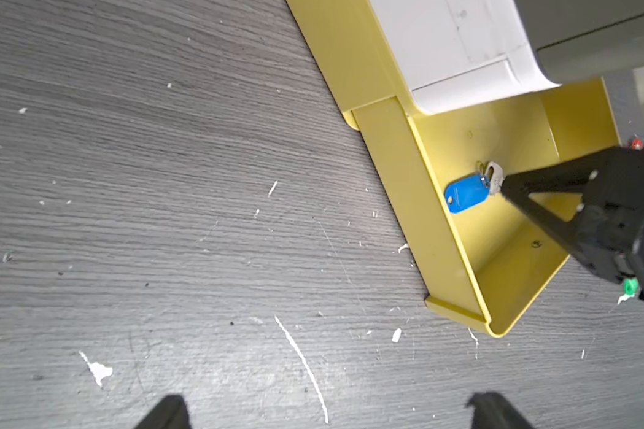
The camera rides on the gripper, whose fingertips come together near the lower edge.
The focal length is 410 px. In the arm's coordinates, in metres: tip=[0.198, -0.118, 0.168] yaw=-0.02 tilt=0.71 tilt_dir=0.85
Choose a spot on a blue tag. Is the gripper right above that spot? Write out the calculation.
Blue tag: at (466, 193)
Going straight down, the gripper lands at: (192, 296)
Gap right in the picture: about 0.211 m
Gap up in the picture: about 0.056 m
Picture right, in the arm's axes = (cos(yaw), sin(yaw)) = (cos(-0.02), sin(-0.02)) = (1.000, -0.020)
Picture up, in the arm's axes = (-sin(yaw), cos(yaw)) = (0.020, 1.000)
Move = gap right * picture right + gap up * picture up = 0.211 * (1.000, -0.020) + 0.056 * (0.020, 1.000) = (0.212, 0.052) m
Target = tip + move = (0.198, -0.118) + (0.212, 0.052) = (0.410, -0.066) m
Distance to move = sqrt(0.212^2 + 0.052^2) = 0.218 m
Lined up (within 0.02 m)? 0.218 >= 0.02, so no
